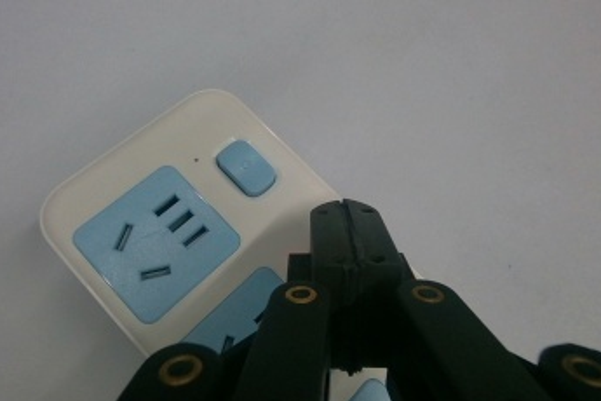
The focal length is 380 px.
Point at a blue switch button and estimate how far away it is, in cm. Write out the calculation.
Pixel: (243, 164)
Endpoints: (227, 148), (267, 188)
Size in the image = √((267 - 227)² + (188 - 148)²) = 57 px
Real size ≈ 1.8 cm
Distance = focal length × real size / size in the image = 380 × 1.8 / 57 = 12.0 cm
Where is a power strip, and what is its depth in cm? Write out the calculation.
Pixel: (175, 224)
Endpoints: (103, 305), (285, 145)
Size in the image = √((285 - 103)² + (305 - 145)²) = 242 px
Real size ≈ 6.9 cm
Distance = focal length × real size / size in the image = 380 × 6.9 / 242 = 10.8 cm
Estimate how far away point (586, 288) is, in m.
0.152
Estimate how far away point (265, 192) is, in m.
0.115
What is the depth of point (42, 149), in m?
0.139
